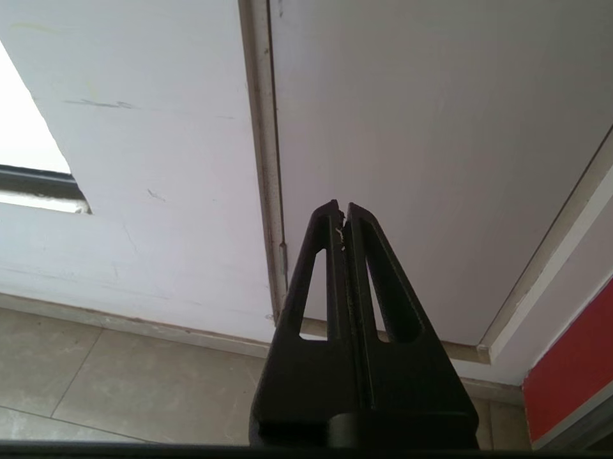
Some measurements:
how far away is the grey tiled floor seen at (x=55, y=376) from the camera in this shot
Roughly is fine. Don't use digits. one hundred eighteen centimetres
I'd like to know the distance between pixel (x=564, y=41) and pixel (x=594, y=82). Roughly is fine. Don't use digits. eight centimetres
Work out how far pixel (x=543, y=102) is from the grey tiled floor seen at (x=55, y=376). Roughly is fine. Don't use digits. one hundred thirty-five centimetres
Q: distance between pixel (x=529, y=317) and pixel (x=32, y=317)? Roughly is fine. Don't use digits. one hundred forty centimetres
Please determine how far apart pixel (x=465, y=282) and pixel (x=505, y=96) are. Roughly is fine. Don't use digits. forty-three centimetres
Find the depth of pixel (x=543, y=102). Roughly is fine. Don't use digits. sixty centimetres
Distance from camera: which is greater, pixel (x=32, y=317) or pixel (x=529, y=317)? pixel (x=32, y=317)
